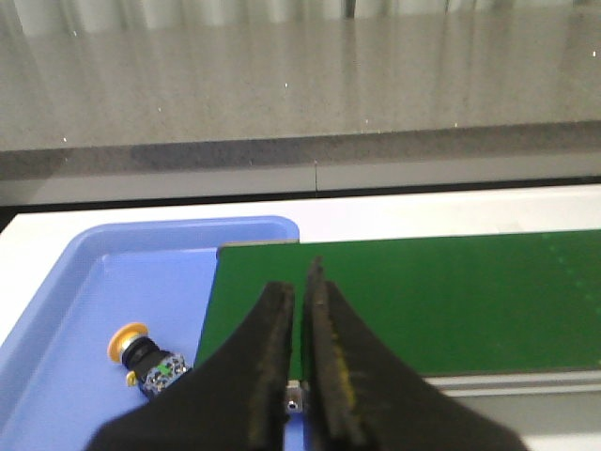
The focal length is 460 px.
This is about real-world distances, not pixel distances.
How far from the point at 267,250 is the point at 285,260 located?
0.022 meters

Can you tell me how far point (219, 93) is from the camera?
71.4cm

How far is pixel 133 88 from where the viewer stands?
2.465 ft

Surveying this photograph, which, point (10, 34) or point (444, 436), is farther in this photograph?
point (10, 34)

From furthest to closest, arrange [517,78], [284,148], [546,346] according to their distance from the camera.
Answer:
[517,78]
[284,148]
[546,346]

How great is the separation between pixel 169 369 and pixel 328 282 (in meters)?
0.303

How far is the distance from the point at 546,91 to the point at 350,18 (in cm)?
54.6

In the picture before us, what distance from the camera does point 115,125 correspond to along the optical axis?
0.630 metres

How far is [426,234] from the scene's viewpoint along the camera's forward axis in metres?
0.546

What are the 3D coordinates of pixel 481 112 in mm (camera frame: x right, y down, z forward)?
(232, -119, 597)

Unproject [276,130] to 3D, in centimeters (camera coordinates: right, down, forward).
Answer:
(-3.2, -9.5, 58.8)

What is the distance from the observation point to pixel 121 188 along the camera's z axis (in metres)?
0.620

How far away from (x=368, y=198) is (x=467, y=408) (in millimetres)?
559

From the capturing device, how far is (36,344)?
0.420 metres

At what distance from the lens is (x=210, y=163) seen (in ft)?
1.952

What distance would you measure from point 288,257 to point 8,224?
0.438 m

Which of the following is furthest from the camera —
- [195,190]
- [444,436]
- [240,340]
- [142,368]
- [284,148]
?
[195,190]

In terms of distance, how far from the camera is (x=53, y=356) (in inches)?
16.78

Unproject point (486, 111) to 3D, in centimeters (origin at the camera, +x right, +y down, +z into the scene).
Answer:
(23.8, -12.0, 59.5)

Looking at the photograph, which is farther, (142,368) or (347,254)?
(347,254)

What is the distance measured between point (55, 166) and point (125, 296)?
22.6cm

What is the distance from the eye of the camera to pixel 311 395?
8.5cm

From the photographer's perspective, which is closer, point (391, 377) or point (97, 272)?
point (391, 377)
